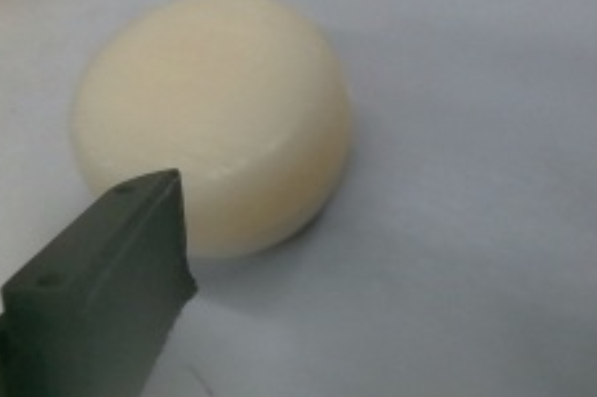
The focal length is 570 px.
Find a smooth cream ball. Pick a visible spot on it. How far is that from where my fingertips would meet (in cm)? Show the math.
Where the fingertips would meet: at (393, 209), depth ≈ 11.2 cm
Smooth cream ball: at (211, 98), depth ≈ 13.1 cm
Ahead = object depth - fingertip depth = 13.1 - 11.2 = 1.9 cm
Right of the fingertips ≈ -4.0 cm
Down from the fingertips ≈ -2.4 cm
Total distance = sqrt(ahead^2 + right^2 + down^2) = sqrt(1.9^2 + (-4.0)^2 + (-2.4)^2) = 5.0 cm
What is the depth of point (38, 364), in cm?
6.4
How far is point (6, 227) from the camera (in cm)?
16.2
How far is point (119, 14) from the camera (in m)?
0.198
